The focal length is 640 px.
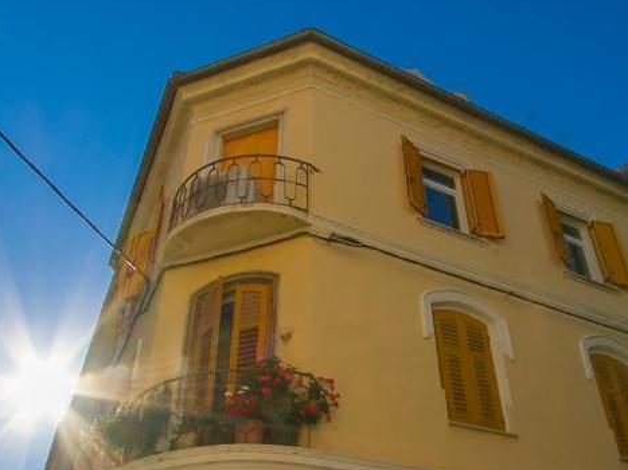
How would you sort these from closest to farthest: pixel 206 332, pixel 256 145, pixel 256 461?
pixel 256 461 → pixel 206 332 → pixel 256 145

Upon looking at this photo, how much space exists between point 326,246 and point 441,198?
3186 millimetres

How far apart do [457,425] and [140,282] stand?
20.9 feet

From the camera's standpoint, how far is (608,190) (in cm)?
1295

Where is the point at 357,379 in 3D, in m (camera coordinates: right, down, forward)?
(0.53, 1.72, 7.41)

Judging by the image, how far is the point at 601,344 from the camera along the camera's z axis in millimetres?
9933

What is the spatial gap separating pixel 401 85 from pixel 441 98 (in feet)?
2.74

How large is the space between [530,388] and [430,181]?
4.12 m

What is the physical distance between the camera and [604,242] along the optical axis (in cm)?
1184

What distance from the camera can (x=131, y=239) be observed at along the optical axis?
13024 mm

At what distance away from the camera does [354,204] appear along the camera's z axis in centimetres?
943

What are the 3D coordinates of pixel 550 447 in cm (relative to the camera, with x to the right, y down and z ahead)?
(314, 280, 792)

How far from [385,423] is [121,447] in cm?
305

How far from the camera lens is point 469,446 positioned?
7.42m

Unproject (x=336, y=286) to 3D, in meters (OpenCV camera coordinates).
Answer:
(0.32, 0.68, 8.23)

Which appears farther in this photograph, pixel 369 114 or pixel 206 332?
pixel 369 114

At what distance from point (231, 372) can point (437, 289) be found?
3.33 meters

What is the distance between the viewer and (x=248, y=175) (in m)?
9.47

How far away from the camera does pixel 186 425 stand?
23.0 ft

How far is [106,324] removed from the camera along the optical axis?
1462 centimetres

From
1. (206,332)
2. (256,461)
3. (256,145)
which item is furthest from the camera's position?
(256,145)

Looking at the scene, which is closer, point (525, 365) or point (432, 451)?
point (432, 451)

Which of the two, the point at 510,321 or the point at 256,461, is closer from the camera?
the point at 256,461
